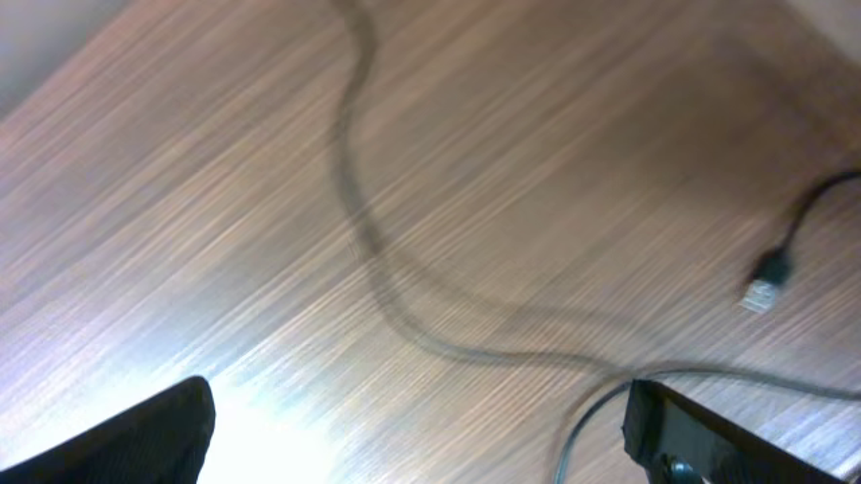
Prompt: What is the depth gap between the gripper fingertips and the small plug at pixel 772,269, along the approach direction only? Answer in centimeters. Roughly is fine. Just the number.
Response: 15

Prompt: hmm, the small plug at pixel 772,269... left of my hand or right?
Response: right

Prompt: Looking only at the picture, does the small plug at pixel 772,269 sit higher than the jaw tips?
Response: yes

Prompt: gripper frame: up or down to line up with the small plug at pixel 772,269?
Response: down

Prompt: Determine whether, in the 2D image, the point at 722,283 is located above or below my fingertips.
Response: above

